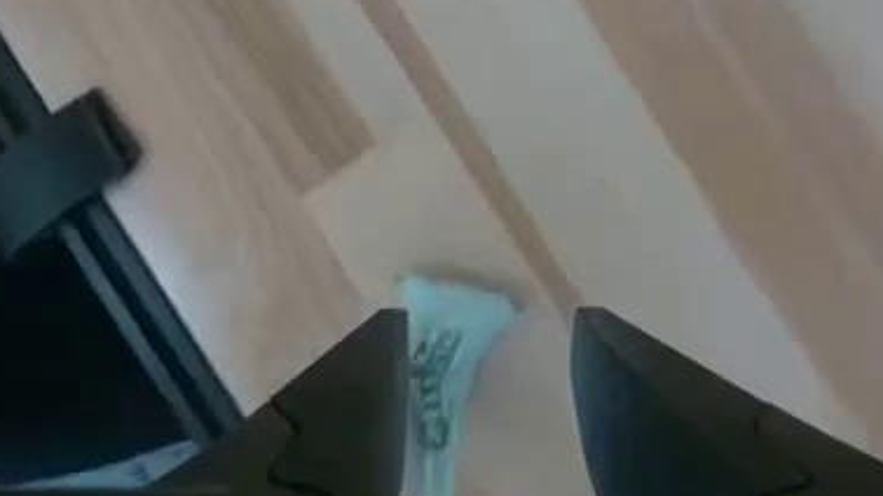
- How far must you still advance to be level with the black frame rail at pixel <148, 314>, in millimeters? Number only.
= 105
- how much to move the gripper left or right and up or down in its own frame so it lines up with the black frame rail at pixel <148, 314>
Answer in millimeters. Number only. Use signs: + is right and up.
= (-92, -54)
